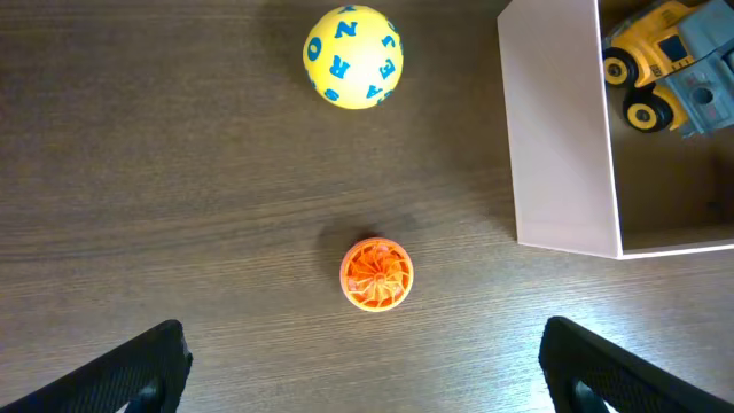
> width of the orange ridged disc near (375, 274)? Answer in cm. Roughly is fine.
Looks like 5 cm.
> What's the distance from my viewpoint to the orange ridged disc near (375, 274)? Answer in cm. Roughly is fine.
That's 26 cm.
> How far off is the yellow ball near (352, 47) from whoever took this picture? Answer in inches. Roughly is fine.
I'd estimate 9 in.
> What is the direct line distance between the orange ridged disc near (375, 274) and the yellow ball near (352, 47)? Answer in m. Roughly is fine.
Straight line: 0.15 m.
